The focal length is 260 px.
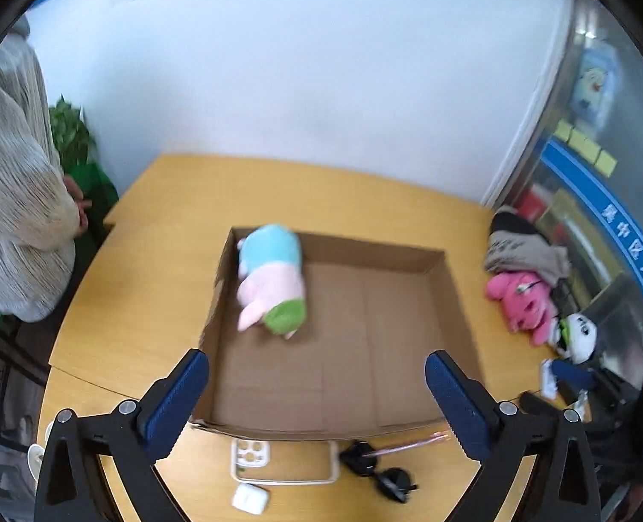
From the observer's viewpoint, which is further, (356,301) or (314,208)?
(314,208)

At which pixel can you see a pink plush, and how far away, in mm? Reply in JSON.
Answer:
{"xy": [524, 303], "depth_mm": 499}

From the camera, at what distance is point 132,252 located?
466 mm

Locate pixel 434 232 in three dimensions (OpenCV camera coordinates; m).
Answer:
(0.335, -0.086, 0.731)

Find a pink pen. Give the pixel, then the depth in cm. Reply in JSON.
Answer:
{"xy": [411, 444], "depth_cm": 33.2}

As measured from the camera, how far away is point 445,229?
760mm

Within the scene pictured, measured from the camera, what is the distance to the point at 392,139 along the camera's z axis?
770mm

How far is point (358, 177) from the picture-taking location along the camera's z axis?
2.787 feet

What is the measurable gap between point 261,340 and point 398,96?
75.2 cm

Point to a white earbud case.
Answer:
[249,498]

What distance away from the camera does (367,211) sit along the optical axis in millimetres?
723

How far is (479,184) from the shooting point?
34.78 inches

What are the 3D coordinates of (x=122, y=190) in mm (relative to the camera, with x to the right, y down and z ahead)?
(-860, -319, 873)

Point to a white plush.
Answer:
(580, 335)

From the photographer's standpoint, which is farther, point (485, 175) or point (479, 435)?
point (485, 175)

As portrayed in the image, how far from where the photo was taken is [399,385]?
1.311 ft

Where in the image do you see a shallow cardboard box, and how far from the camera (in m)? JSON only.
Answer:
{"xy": [458, 305], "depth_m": 0.464}

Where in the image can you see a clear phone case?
(283, 463)

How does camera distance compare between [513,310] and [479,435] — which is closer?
[479,435]

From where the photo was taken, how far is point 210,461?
0.262m

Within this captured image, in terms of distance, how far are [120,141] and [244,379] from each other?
3.208 feet

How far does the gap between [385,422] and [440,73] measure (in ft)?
2.922

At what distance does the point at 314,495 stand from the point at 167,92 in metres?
1.065
